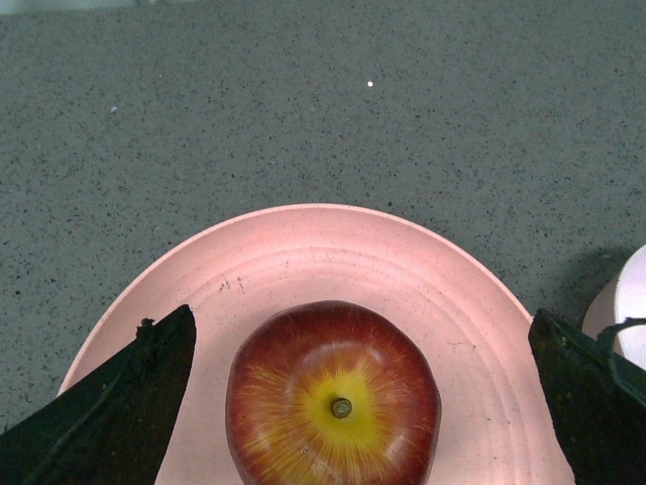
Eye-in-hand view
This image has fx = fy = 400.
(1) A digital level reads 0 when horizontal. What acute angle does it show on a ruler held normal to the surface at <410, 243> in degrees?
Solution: 51
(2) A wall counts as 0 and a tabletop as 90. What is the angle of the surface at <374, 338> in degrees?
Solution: 76
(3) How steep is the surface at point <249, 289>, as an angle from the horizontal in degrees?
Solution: 13
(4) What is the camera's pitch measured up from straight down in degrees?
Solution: 29
